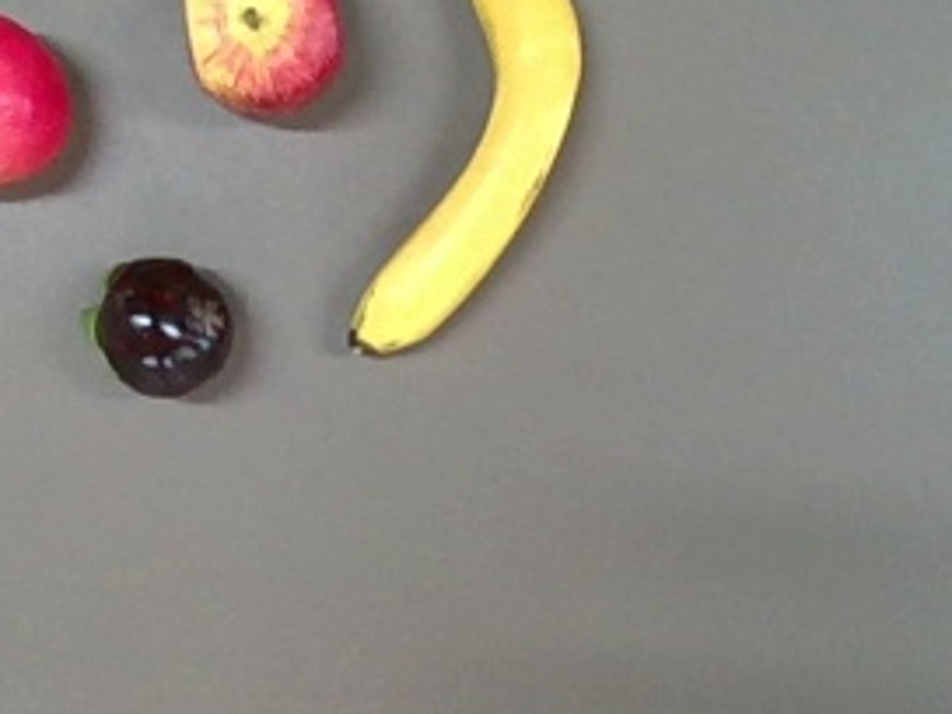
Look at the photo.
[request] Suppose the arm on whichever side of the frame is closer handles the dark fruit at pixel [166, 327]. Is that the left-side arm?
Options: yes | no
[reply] yes
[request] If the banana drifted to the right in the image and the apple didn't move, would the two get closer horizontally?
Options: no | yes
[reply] no
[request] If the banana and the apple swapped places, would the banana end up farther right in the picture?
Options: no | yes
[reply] no
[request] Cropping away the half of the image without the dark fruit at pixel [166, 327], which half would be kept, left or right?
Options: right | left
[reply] left
